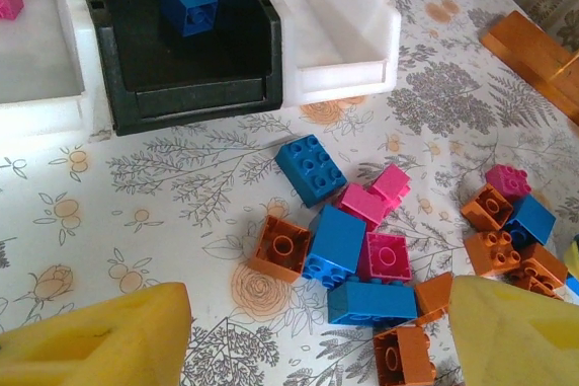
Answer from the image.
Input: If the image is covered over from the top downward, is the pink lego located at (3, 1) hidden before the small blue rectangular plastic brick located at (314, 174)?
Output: Yes
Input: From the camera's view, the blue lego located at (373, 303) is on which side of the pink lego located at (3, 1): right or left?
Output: Right
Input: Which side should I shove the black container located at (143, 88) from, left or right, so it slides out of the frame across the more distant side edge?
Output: Left
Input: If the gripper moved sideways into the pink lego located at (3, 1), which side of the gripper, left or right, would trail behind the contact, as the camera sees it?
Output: Right
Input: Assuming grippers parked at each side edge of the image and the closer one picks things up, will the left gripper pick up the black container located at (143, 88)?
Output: Yes
